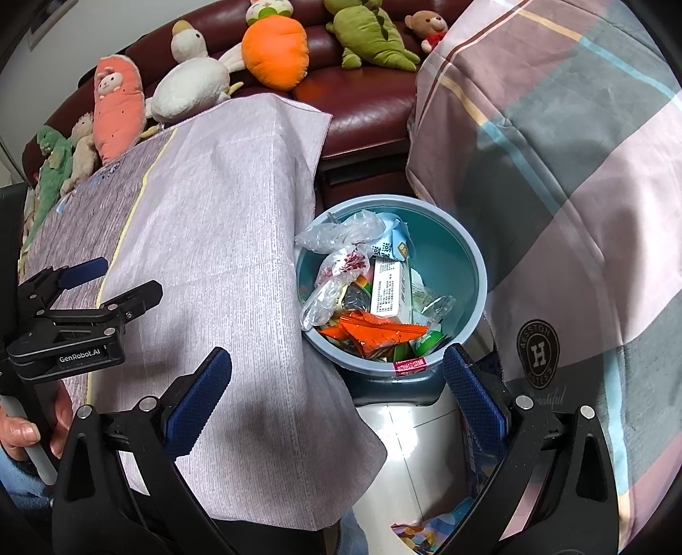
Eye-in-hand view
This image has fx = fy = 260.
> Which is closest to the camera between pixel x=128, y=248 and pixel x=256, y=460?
Pixel x=256, y=460.
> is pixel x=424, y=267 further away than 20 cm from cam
Yes.
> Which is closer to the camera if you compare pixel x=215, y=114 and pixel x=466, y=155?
Pixel x=466, y=155.
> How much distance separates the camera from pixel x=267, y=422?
16.5 cm.
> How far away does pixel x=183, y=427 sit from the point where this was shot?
6.1 cm.
